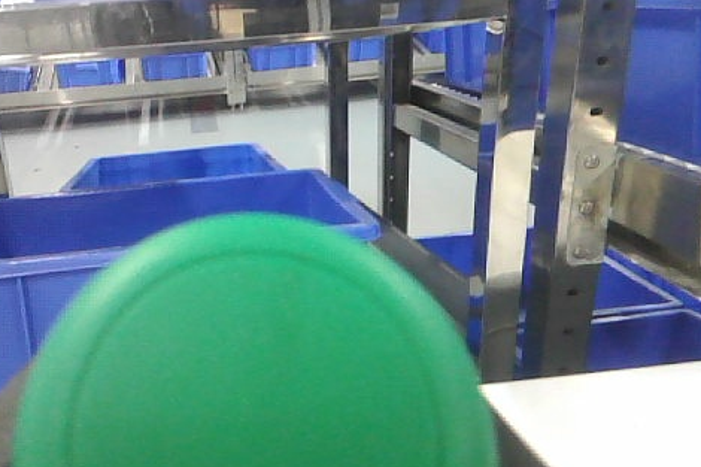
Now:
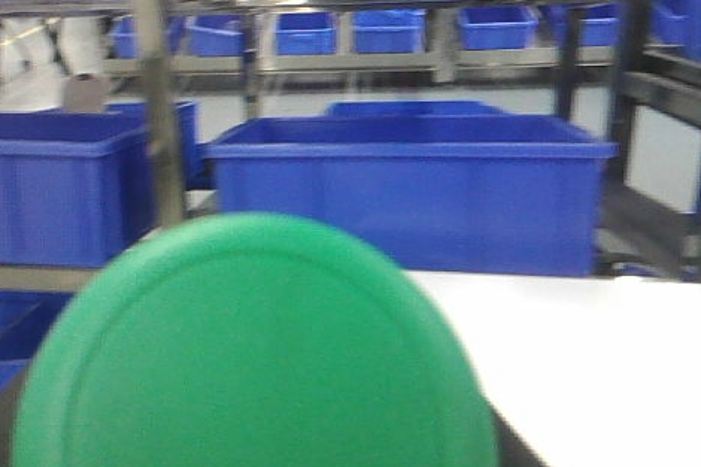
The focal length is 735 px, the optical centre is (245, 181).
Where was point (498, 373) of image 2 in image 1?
out of view
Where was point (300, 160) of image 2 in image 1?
[1, 281]
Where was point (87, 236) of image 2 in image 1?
out of view
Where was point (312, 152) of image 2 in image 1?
[15, 270]
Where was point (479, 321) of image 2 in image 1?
out of view
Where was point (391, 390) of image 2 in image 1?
moved
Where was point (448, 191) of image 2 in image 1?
hidden
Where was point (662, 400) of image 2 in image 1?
out of view
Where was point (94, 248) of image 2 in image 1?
out of view
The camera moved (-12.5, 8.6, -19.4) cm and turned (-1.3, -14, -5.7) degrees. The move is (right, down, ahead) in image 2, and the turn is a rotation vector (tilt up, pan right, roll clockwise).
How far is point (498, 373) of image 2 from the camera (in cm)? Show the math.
Match in image 1: out of view, so can't triangulate
Depth by eye ≈ 66.4 cm
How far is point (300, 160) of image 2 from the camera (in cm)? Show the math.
Match in image 1: (1, 281)
Lens distortion: small
Corrected for the turn = (1, 281) rotated by (1.3, 14, 5.7) degrees = (182, 245)
Disparity in x = 182 − 300 = -118 px
Pixels from centre = 182 − 245 = -63 px
Depth = (focal length × move right − pixels from centre × move ahead) / disparity = (735 × (-12.5) − (-63) × (-19.4)) / (-118) = (-9187.5 − 1222.2) / (-118) = -10409.7 / (-118) = 88.2 cm
